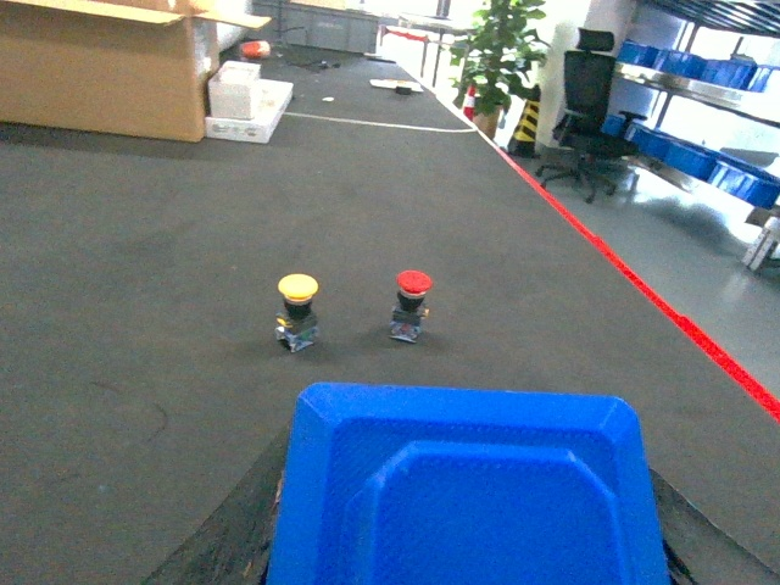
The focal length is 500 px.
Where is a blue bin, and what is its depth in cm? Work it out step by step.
Location: (418, 486)
Edges: (284, 484), (651, 484)
Size in the image = 651 − 284 = 367 px
True size ≈ 4.9 cm
Distance from the camera = focal length × true size / size in the image = 500 × 4.9 / 367 = 6.7 cm
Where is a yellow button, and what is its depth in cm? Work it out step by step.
Location: (299, 287)
Edges: (278, 288), (317, 288)
Size in the image = 317 − 278 = 39 px
True size ≈ 3.9 cm
Distance from the camera = focal length × true size / size in the image = 500 × 3.9 / 39 = 50.0 cm
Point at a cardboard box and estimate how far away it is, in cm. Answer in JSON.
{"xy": [277, 92], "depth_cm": 145.1}
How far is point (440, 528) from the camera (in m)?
0.062
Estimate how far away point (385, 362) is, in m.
0.542
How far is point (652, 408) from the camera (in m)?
0.543
